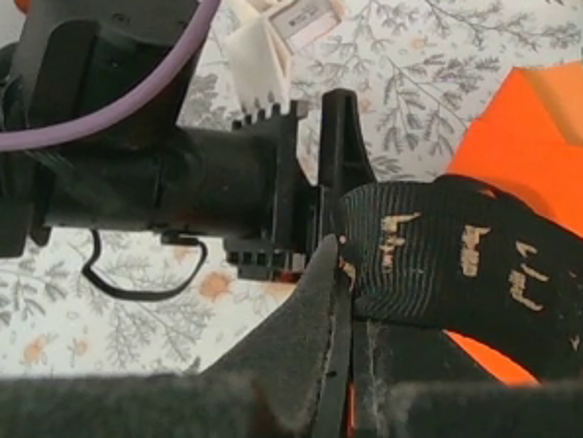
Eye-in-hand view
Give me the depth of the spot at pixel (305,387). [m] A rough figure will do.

0.08 meters

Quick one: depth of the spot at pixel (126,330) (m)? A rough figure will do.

0.56 meters

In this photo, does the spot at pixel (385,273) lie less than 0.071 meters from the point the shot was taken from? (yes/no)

no

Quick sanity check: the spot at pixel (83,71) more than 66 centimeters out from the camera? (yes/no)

no

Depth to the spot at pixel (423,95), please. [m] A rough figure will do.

0.55 meters

